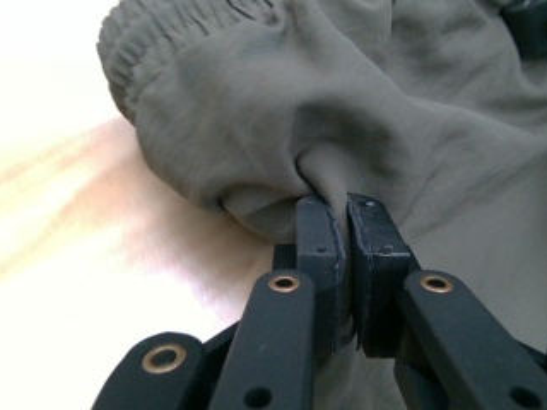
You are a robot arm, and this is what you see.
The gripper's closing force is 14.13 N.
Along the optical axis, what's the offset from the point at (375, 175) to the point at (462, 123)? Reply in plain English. Taking the point at (375, 175) as the reference, the point at (462, 123) is farther away by 2.9 cm.
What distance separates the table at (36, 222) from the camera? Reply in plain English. Measured from the camera, the table at (36, 222) is 14.7 cm away.
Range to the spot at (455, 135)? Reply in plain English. In this image, the depth of the spot at (455, 135) is roughly 15.0 cm.
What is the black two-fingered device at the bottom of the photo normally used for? Gripping and holding things
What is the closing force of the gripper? 14.13 N
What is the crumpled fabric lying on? A light wooden surface
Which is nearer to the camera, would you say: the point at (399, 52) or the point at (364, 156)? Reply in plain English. Between the point at (399, 52) and the point at (364, 156), the one closer to the camera is the point at (364, 156).
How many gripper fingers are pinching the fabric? Two
